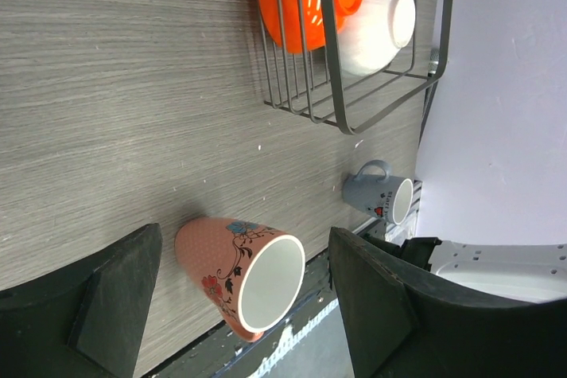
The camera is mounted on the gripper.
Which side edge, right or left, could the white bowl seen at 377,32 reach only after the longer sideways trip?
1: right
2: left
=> 2: left
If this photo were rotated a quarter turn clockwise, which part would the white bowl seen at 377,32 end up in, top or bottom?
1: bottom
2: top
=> 1: bottom
